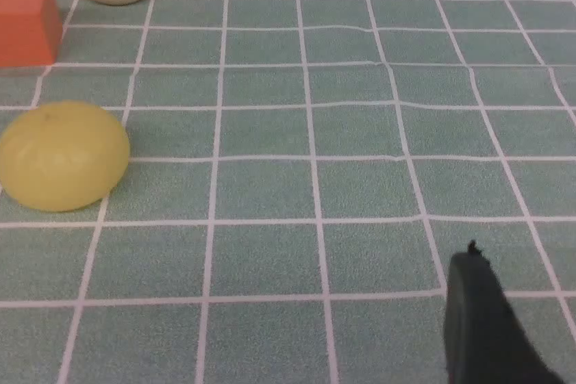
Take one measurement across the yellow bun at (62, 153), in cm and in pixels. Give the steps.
True size ≈ 4.7 cm
Endpoints: (62, 101), (62, 211)
Size in the image = 211 - 101 = 110 px
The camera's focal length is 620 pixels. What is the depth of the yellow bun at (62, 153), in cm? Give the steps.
Distance from the camera = focal length × true size / size in the image = 620 × 4.7 / 110 = 26.5 cm
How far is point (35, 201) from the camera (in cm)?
25.9
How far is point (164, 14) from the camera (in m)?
0.392
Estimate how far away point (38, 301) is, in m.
0.241
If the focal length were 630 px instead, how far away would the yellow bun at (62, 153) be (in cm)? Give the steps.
Distance from the camera = focal length × true size / size in the image = 630 × 4.7 / 110 = 26.9 cm
